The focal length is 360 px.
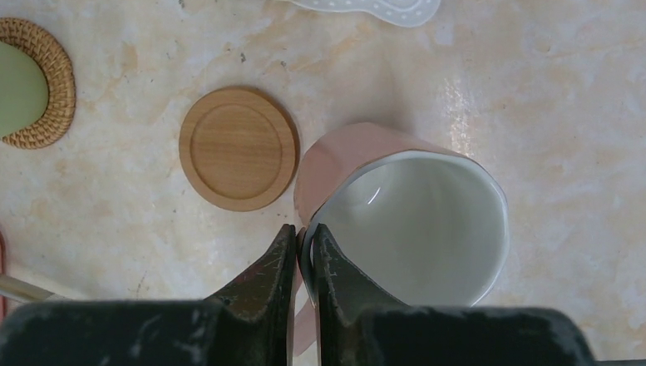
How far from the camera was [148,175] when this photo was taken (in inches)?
11.03

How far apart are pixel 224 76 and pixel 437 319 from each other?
250 mm

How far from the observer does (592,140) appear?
22.7 centimetres

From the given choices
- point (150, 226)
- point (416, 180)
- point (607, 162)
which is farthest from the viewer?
point (150, 226)

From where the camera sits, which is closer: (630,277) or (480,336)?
(480,336)

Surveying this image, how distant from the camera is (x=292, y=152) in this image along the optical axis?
0.25 meters

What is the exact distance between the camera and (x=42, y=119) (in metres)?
0.28

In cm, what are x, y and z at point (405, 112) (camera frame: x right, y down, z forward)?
(5.5, -4.7, 24.0)

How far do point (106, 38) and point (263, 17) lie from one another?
12.2cm

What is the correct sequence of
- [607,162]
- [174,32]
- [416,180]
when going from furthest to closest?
1. [174,32]
2. [607,162]
3. [416,180]

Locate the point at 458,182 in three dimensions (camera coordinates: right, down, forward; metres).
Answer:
(0.060, 0.000, 0.160)

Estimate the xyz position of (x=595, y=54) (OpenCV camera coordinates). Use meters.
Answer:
(0.164, -0.077, 0.216)

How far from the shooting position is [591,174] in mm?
231

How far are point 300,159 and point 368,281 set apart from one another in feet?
0.58

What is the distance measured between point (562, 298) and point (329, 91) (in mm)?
217

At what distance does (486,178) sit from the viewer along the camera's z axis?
137 mm

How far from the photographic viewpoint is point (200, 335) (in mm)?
32

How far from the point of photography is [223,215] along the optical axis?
278mm

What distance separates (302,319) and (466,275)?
166 millimetres

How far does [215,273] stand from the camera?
291mm

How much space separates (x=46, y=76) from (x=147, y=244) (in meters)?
0.15

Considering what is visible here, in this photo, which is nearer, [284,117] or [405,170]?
[405,170]

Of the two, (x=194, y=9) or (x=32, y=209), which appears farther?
(x=32, y=209)
